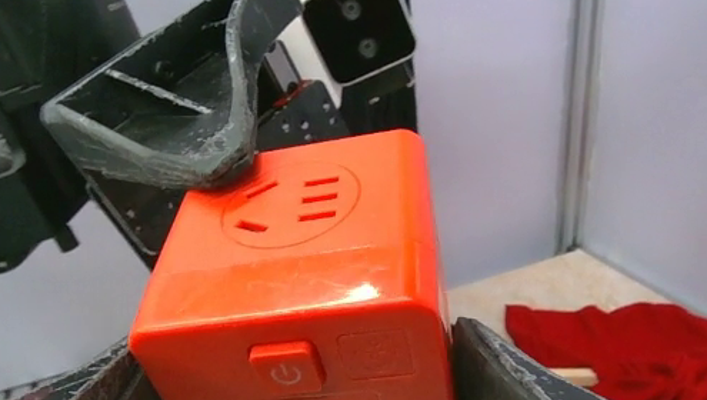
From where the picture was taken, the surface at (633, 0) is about 79 cm away.
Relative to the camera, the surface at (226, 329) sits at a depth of 11 cm.
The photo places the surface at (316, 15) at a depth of 27 cm.
